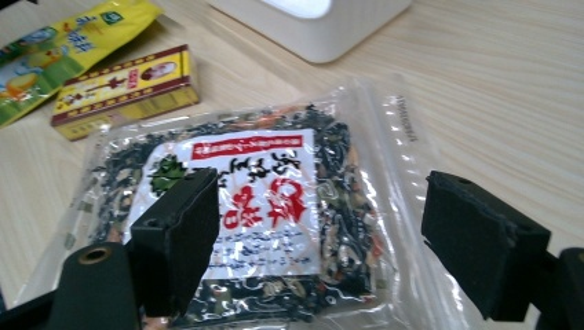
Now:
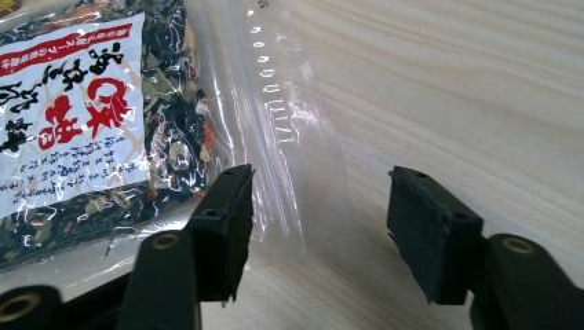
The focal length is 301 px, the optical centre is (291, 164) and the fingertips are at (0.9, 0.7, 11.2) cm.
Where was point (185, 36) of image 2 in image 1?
[349, 155]
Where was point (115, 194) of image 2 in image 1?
[291, 282]
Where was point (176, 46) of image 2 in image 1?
[343, 161]
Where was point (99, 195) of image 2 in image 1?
[277, 280]
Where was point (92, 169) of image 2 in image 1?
[271, 255]
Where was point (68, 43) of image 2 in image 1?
[251, 143]
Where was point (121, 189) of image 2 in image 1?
[296, 278]
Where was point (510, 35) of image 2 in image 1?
out of view
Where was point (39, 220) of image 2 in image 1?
[220, 291]
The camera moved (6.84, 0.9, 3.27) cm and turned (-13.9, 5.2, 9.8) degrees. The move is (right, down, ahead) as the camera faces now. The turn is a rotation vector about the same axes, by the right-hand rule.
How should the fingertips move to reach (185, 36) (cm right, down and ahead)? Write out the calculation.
Same point in image 1: (349, 155)
Lens distortion: small
With the camera's turn undone = (349, 155) rotated by (13.9, -5.2, -9.8) degrees = (314, 73)
Parallax in x = 314 - 185 = 129 px
Pixels from centre = 314 - 291 = 23 px
Depth = (focal length * move right - pixels from centre * move ahead) / parallax = (301 * 6.84 - 23 * 3.27) / 129 = (2058.84 - 75.21) / 129 = 1983.63 / 129 = 15.4 cm
Right of the camera = (x - centre x) * depth / focal length = (185 - 291) * 15.4 / 301 = -5.4 cm
Down from the camera = (y - centre y) * depth / focal length = (36 - 164) * 15.4 / 301 = -6.5 cm
From the fingertips = (right, down, depth) - fingertips = (-5.4, -6.5, 15.4) - (0.9, 0.7, 11.2) = (-6.3, -7.2, 4.2) cm
Would closing now pinch that exact spot? no
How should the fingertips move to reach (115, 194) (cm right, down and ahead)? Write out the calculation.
Same point in image 1: (291, 282)
Lens distortion: small
With the camera's turn undone = (291, 282) rotated by (13.9, -5.2, -9.8) degrees = (277, 205)
Parallax in x = 277 - 115 = 162 px
Pixels from centre = 277 - 291 = -14 px
Depth = (focal length * move right - pixels from centre * move ahead) / parallax = (301 * 6.84 - (-14) * 3.27) / 162 = (2058.84 - (-45.78)) / 162 = 2104.62 / 162 = 13.0 cm
Right of the camera = (x - centre x) * depth / focal length = (115 - 291) * 13.0 / 301 = -7.6 cm
Down from the camera = (y - centre y) * depth / focal length = (194 - 164) * 13.0 / 301 = 1.3 cm
From the fingertips = (right, down, depth) - fingertips = (-7.6, 1.3, 13.0) - (0.9, 0.7, 11.2) = (-8.5, 0.6, 1.8) cm
Would closing now pinch that exact spot? no
